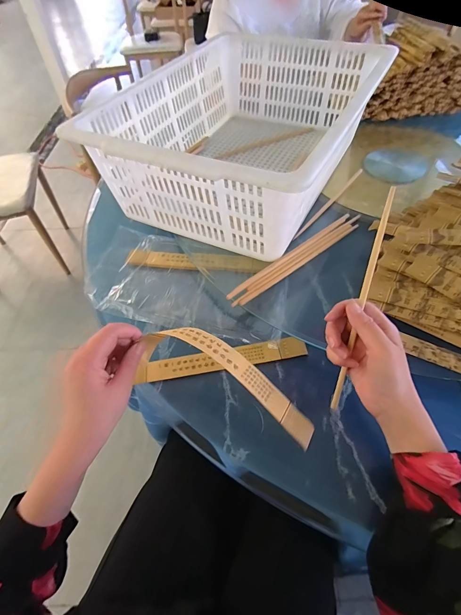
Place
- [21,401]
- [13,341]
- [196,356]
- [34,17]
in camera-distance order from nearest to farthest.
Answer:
[196,356] → [21,401] → [13,341] → [34,17]

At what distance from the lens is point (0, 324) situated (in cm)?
143.7

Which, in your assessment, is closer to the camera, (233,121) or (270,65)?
(270,65)

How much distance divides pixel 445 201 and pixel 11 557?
663mm

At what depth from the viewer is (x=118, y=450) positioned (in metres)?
1.07

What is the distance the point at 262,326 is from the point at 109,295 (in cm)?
24.9

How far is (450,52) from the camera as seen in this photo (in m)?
0.63

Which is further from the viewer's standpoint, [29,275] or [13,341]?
[29,275]

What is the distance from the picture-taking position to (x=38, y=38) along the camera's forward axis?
5.017 ft

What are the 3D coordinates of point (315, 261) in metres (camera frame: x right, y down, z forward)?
(0.132, -0.072, 0.499)

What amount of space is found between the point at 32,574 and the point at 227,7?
1244mm

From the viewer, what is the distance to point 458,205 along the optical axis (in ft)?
1.43

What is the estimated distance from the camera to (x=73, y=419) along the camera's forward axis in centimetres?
33.4

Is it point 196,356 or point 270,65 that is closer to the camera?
point 196,356

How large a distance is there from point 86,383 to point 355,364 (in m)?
0.29

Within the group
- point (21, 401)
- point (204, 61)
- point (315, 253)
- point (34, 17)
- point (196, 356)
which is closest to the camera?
point (196, 356)

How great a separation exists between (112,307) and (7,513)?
275 mm

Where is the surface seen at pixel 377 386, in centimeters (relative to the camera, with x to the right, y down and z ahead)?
(15.0, 8.0, 32.6)

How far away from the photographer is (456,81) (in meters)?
0.67

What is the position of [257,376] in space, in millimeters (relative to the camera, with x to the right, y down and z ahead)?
(28, 73, 337)

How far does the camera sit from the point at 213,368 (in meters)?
0.44

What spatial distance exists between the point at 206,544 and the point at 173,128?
29.46 inches

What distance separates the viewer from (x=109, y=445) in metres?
1.07
